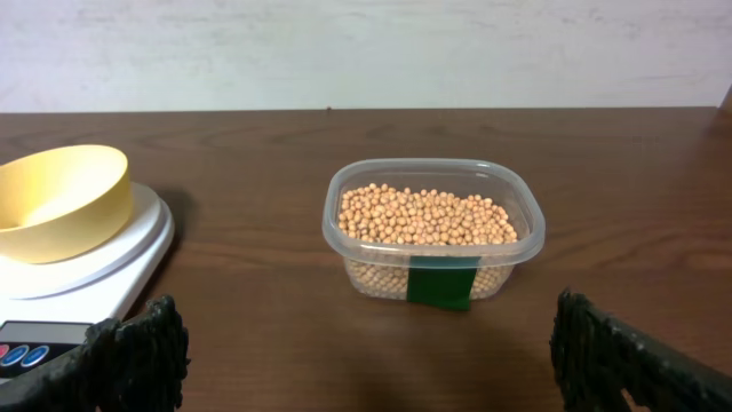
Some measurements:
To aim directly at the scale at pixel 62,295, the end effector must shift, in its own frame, down.
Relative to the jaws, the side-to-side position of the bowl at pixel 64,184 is 270 millimetres left.
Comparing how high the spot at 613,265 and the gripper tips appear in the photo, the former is higher.
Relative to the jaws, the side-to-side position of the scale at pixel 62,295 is 230 millimetres left.
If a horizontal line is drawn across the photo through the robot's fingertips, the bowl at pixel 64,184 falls above it.
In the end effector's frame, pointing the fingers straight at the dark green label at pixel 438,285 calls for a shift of 56 millimetres right and 98 millimetres down.
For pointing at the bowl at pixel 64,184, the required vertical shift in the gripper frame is down.
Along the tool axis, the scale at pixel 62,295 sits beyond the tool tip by 153 millimetres.
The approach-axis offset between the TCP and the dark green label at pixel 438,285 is 154 millimetres.
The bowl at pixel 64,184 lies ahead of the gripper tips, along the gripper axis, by 235 millimetres.
